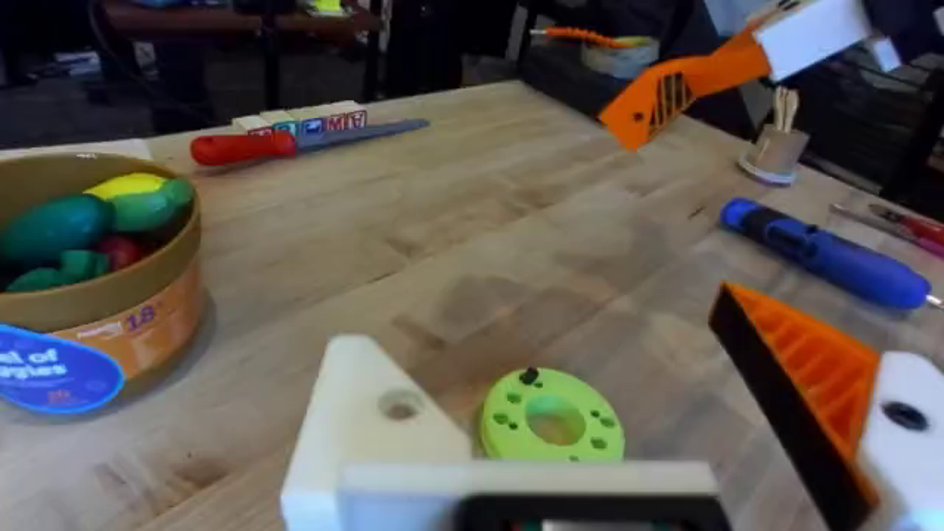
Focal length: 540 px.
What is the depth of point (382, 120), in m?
0.706
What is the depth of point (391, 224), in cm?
51.5
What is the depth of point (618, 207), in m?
0.626
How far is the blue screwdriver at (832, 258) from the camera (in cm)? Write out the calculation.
Actual size ≈ 4.4 cm
Opposite edges: (824, 277), (841, 238)
Apparent size = √((841 − 824)² + (277 − 238)²) = 43 px
Depth = focal length × actual size / apparent size = 540 × 4.4 / 43 = 55.3 cm
